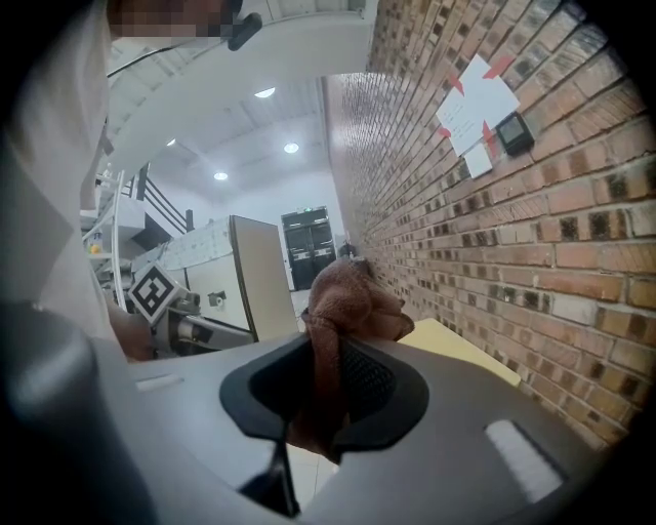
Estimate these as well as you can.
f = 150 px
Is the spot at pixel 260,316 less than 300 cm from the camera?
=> yes
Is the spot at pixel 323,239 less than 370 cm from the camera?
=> no
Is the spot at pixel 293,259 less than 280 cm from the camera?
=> no
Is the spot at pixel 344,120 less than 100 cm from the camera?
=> no
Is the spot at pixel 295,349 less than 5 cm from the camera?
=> no
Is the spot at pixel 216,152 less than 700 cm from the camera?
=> yes
